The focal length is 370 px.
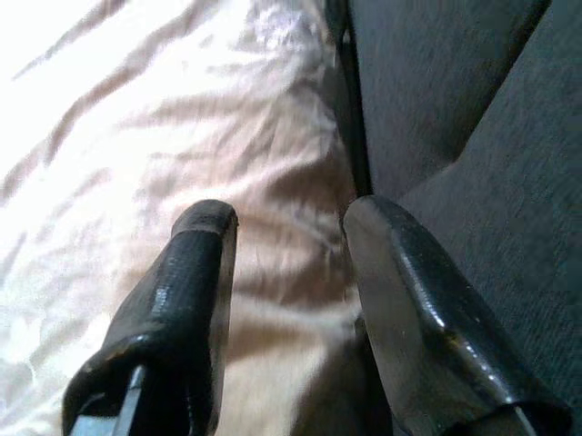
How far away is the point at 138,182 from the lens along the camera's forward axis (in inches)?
8.86

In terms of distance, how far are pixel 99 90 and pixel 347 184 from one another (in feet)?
0.636

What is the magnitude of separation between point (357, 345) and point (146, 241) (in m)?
0.129

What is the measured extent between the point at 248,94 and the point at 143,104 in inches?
2.97

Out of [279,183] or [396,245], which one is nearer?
[396,245]

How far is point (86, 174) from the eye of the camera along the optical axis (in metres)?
0.227

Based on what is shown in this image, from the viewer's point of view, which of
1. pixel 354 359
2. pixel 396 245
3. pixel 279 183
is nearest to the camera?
pixel 396 245

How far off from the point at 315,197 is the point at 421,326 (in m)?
0.175

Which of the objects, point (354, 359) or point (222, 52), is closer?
point (354, 359)

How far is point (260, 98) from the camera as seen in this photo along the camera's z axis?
25.3cm

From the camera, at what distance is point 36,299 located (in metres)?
0.190

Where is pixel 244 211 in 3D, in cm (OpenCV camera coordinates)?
(-2.6, -0.2, 21.2)

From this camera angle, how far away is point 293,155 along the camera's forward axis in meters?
0.235

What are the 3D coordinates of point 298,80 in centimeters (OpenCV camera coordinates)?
(0.8, -9.8, 26.5)

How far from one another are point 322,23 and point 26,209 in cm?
26.4

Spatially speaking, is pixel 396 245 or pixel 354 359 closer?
pixel 396 245

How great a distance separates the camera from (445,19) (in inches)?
6.43

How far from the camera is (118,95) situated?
0.262 m

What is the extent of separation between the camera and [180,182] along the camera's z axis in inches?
8.84

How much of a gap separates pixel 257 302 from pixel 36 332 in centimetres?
11.2

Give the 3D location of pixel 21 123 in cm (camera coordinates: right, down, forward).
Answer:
(-19.1, -6.5, 26.0)

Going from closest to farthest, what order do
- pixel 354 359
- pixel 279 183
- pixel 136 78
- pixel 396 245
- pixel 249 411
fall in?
pixel 396 245
pixel 249 411
pixel 354 359
pixel 279 183
pixel 136 78

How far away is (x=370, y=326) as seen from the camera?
3.55 inches
